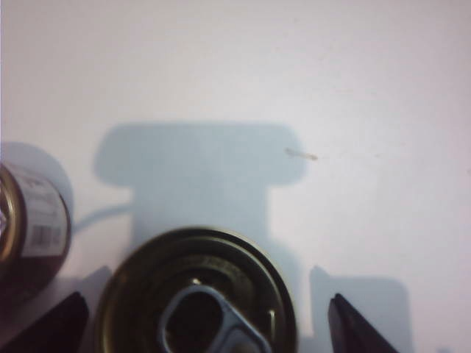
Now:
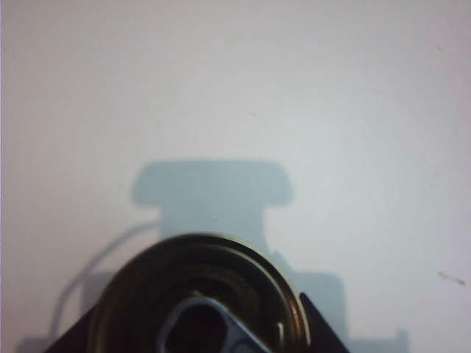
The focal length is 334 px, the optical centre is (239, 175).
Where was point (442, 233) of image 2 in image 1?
[289, 108]
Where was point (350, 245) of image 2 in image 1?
[176, 136]
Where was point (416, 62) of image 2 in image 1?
out of view
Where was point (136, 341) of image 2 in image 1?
on the gripper
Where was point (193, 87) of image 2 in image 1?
out of view
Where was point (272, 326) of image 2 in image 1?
on the gripper
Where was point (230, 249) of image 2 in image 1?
on the gripper
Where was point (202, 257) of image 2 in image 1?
on the gripper
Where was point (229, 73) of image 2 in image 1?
out of view
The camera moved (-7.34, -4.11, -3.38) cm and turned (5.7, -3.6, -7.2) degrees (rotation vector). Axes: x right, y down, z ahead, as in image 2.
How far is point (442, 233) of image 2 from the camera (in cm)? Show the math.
In image 1: (289, 108)
Lens distortion: small
With the camera's turn undone = (289, 108) rotated by (-5.7, 3.6, 7.2) degrees = (316, 149)
Parallax in x = 316 - 442 = -126 px
Pixels from centre = 316 - 239 = 77 px
Depth = (focal length × move right - pixels from centre × move ahead) / parallax = (334 × (-7.34) - 77 × (-3.38)) / (-126) = (-2451.56 - (-260.26)) / (-126) = -2191.3 / (-126) = 17.4 cm
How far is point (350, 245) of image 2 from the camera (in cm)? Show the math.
In image 1: (176, 136)
Lens distortion: small
With the camera's turn undone = (176, 136) rotated by (-5.7, 3.6, 7.2) degrees = (201, 163)
Parallax in x = 201 - 350 = -149 px
Pixels from centre = 201 - 239 = -38 px
Depth = (focal length × move right - pixels from centre × move ahead) / parallax = (334 × (-7.34) - (-38) × (-3.38)) / (-149) = (-2451.56 - 128.44) / (-149) = -2580 / (-149) = 17.3 cm
